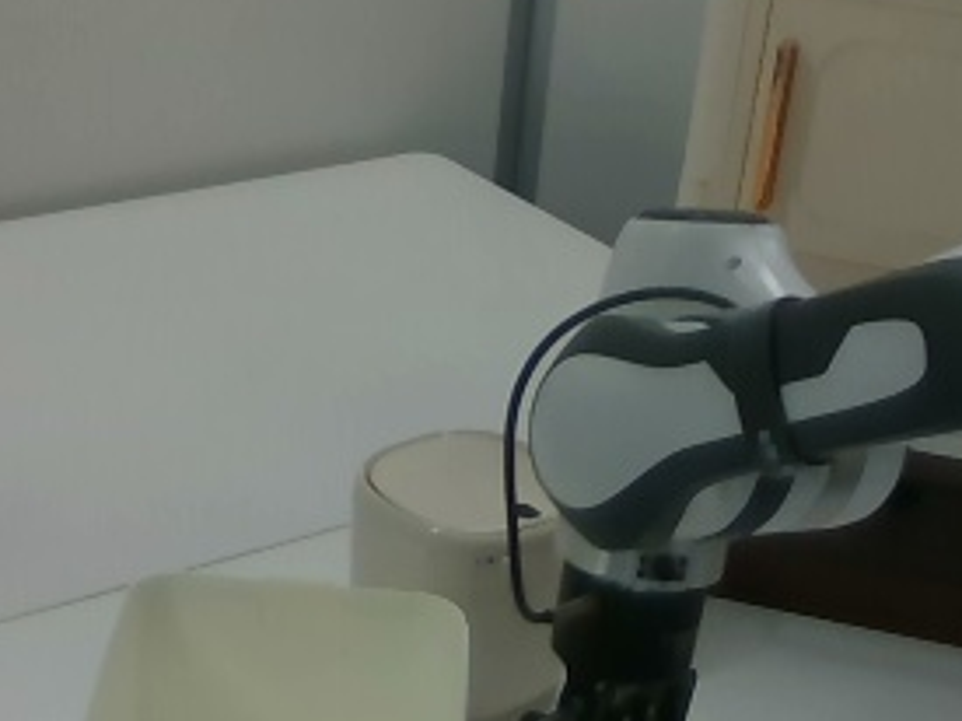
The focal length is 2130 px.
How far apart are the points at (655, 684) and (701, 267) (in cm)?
21.2
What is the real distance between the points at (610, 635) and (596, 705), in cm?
3.9
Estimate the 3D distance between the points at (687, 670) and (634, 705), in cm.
4.0
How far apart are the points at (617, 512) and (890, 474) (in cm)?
13.8
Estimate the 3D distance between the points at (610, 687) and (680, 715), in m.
0.090
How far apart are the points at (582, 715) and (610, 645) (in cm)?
4.0
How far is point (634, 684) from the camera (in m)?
1.064
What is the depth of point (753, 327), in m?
0.829
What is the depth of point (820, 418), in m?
0.808
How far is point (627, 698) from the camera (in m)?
1.095
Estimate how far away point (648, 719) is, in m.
1.107
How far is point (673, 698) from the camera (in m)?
1.146
